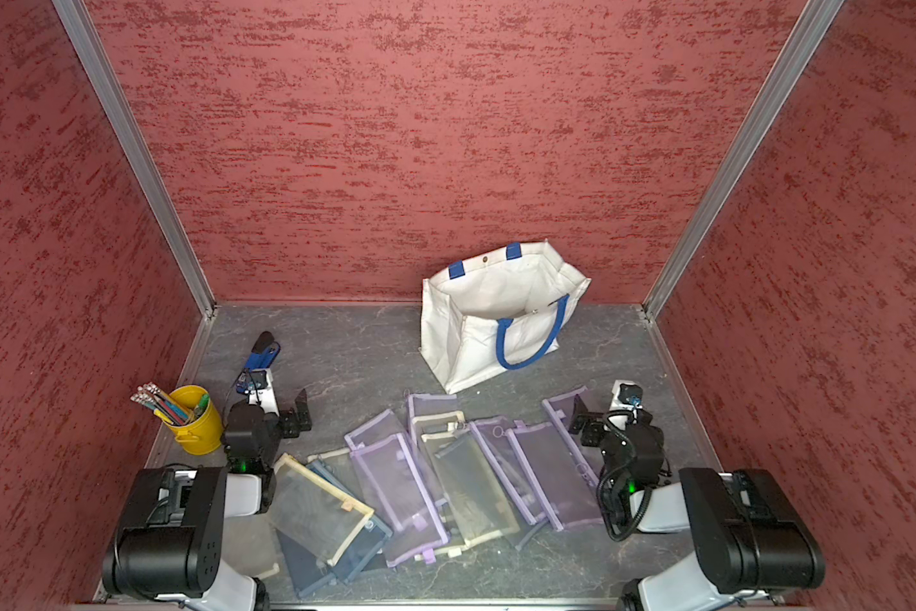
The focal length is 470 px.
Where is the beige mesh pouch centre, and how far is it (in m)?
(479, 508), 0.850 m
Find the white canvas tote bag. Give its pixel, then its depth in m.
(508, 306), 1.144 m
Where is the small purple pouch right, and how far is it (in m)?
(559, 408), 1.022 m
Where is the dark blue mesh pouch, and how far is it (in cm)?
(311, 575), 80.6 cm
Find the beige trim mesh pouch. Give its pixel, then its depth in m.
(321, 518), 0.884 m
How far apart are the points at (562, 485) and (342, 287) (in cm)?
71.1
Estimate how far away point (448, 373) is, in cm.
105.1
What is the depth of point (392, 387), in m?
1.062
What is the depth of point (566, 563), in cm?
83.4
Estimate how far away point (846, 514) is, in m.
0.715
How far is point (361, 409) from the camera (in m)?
1.033
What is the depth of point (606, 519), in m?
0.719
